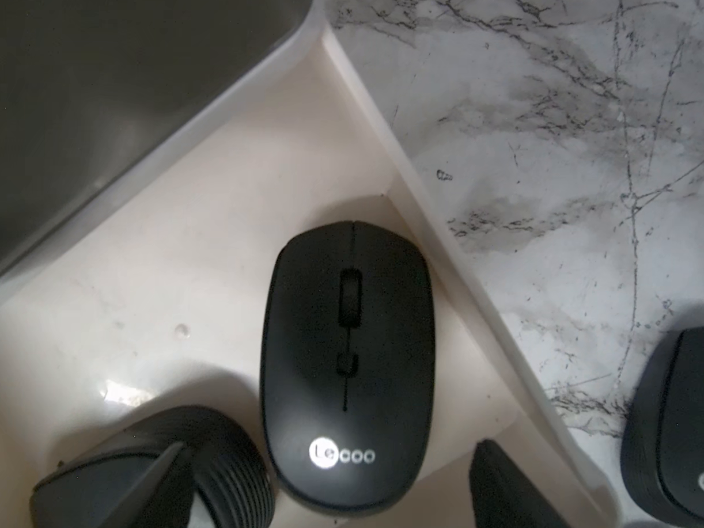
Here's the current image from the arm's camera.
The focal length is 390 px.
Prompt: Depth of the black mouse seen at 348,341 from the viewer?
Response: roughly 12.3 cm

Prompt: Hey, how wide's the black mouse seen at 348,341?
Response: roughly 5.6 cm

